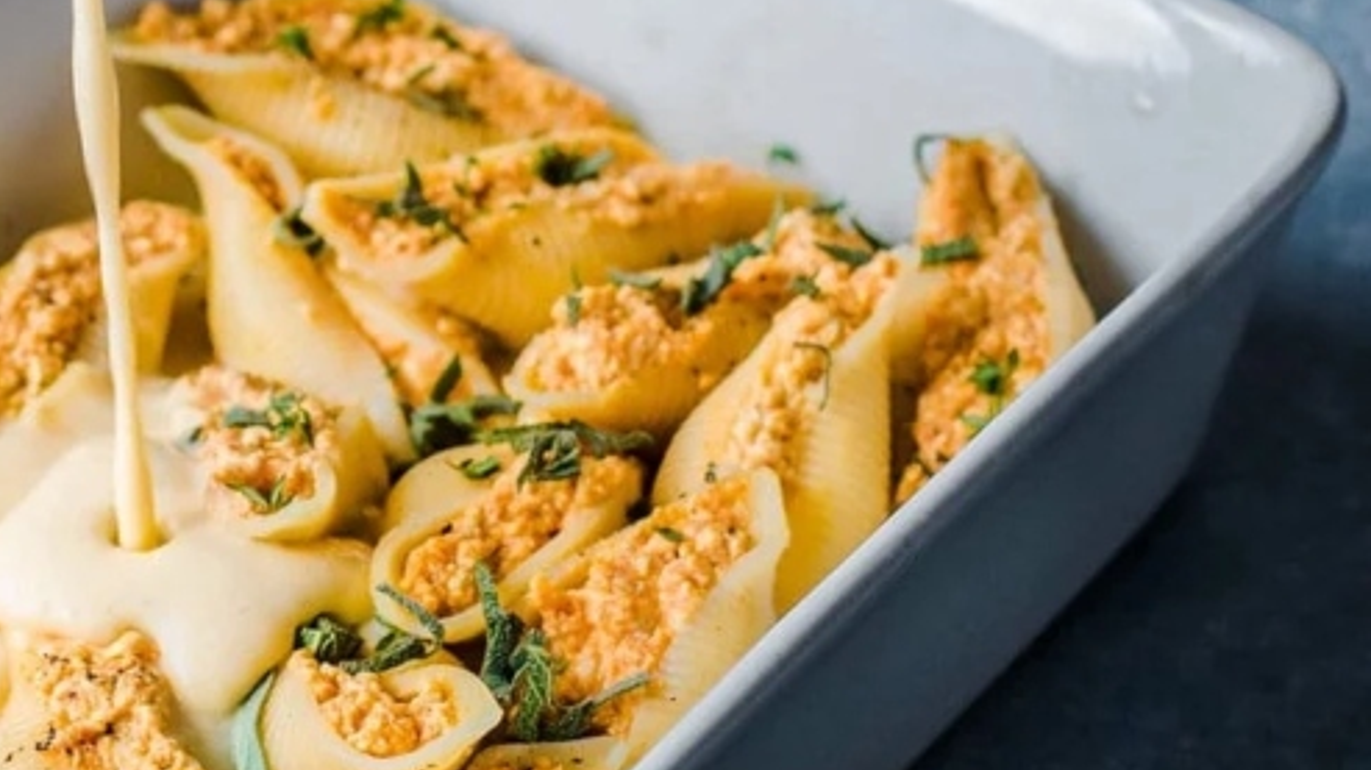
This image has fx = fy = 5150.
Estimate the distance between the camera and the stuffed pasta shell near 354,73. Measure in cm. Round it. 78 centimeters.
